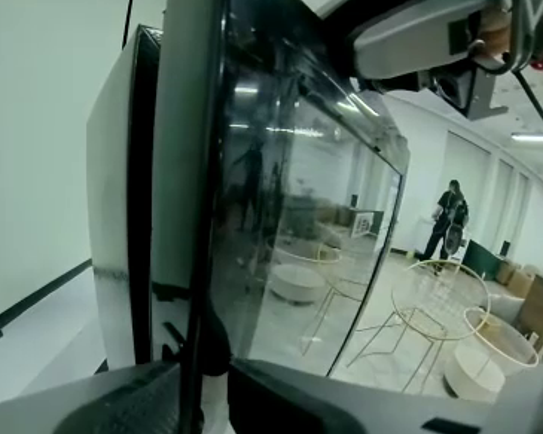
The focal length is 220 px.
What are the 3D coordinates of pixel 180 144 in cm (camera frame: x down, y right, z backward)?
(-2.9, -3.3, -8.1)

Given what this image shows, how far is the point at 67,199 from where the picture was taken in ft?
2.21

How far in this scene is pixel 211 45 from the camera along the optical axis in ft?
0.23

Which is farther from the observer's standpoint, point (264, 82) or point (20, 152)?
point (20, 152)

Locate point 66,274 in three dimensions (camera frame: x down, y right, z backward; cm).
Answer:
(24.1, -90.7, -70.9)

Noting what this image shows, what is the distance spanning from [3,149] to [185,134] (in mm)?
798

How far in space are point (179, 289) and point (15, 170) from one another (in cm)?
82.6

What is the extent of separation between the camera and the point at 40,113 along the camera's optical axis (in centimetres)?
48.4

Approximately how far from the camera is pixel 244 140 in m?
0.09

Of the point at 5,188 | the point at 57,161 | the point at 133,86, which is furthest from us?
the point at 57,161

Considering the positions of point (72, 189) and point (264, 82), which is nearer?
point (264, 82)

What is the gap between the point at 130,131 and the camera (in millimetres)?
105

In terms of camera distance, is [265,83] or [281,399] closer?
[281,399]

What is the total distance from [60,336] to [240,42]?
2.949ft

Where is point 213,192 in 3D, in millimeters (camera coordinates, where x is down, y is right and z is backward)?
(-9, -20, -77)

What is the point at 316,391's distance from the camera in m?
0.06

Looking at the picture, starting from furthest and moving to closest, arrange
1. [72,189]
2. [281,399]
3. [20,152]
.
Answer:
[72,189]
[20,152]
[281,399]

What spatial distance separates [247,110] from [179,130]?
1.08 inches

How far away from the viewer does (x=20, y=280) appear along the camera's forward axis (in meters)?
0.42

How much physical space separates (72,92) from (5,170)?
44.0 cm

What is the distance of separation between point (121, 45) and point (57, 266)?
1.18 metres

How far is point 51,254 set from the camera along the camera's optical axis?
1.924 feet

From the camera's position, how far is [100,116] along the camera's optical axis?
0.16 m
